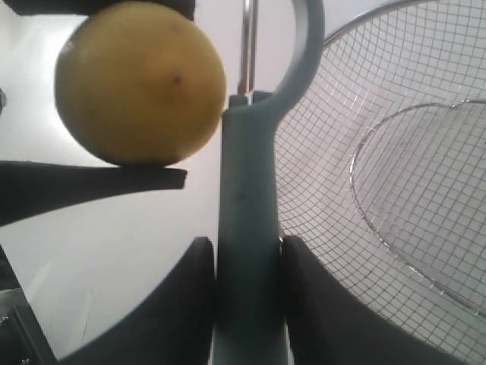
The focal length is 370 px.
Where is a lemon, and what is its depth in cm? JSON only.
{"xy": [140, 83], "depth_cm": 11.2}
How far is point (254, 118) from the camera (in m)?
0.11
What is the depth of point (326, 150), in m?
0.31
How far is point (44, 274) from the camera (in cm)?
45.8
